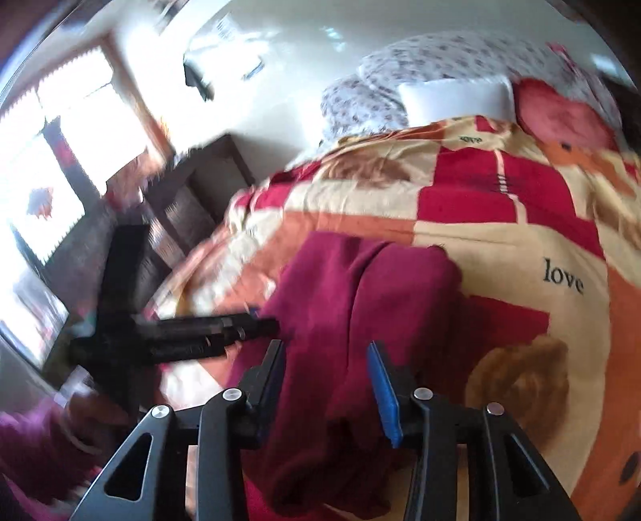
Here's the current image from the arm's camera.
| pixel 412,214 depth | 29.5 cm |
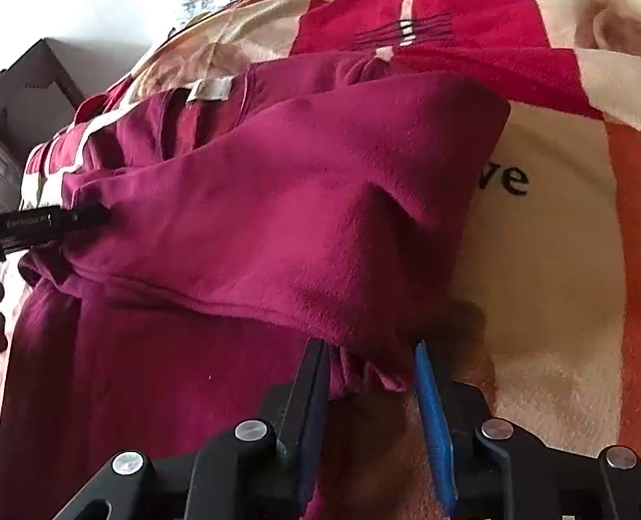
| pixel 28,126 depth | 178.0 cm |
